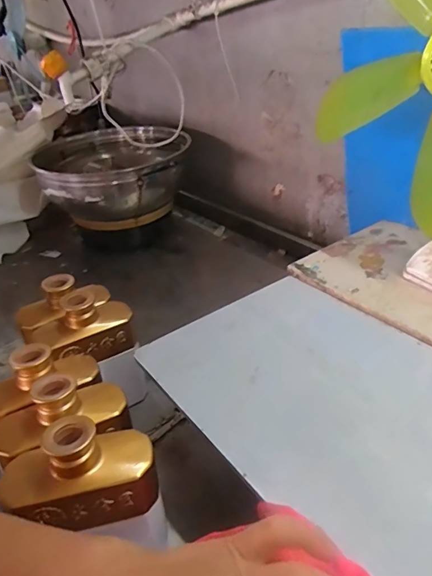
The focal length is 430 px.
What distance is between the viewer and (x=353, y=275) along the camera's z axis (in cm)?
53.7

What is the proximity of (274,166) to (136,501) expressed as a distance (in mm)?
641

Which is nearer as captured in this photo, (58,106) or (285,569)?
(285,569)

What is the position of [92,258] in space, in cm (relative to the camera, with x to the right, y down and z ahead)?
(-25.8, -6.3, 90.7)

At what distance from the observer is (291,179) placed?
0.80 m

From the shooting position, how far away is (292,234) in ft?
2.86

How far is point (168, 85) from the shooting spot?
0.97 metres

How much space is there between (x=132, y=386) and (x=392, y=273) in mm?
359

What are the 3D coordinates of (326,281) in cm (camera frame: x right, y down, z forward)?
(13.6, -0.8, 52.8)

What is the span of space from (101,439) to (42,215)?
0.68 metres

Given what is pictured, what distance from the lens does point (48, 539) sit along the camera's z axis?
0.25 metres

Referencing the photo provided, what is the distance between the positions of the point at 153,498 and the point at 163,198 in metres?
0.61

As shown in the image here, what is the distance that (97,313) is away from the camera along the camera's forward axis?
48.5 cm

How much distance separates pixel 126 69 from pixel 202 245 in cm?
37.6

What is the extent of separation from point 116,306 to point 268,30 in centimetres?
48.6

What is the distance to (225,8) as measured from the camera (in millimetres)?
689

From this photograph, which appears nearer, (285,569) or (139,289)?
(285,569)

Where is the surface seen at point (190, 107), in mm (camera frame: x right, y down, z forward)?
(-52, -377, 905)

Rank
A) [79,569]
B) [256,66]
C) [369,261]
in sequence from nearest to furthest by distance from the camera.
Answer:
[79,569] < [369,261] < [256,66]

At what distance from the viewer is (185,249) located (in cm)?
92.8

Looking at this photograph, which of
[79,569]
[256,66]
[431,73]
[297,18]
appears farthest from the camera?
[256,66]

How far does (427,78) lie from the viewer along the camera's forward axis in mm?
391

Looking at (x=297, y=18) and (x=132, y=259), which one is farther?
(x=132, y=259)
